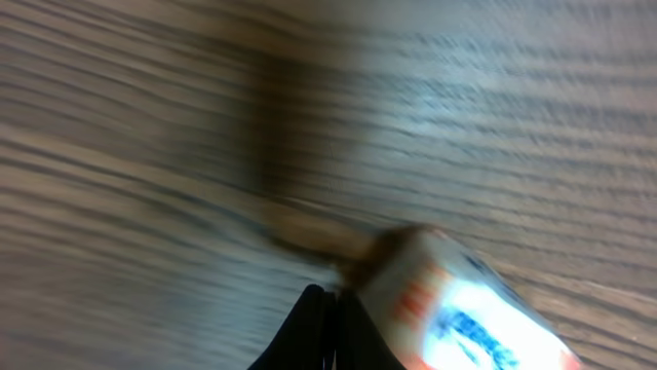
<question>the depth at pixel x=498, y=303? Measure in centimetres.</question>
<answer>9.0 cm</answer>
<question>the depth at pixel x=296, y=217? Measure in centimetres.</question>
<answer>10.5 cm</answer>
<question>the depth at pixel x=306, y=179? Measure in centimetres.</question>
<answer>10.1 cm</answer>
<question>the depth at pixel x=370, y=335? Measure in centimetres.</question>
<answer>6.6 cm</answer>
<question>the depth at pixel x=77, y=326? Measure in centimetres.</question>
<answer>11.6 cm</answer>
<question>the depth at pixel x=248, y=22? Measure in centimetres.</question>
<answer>9.0 cm</answer>
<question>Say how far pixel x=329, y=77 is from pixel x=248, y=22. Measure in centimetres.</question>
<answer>2.6 cm</answer>
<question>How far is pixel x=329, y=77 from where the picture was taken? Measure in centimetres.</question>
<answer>9.4 cm</answer>
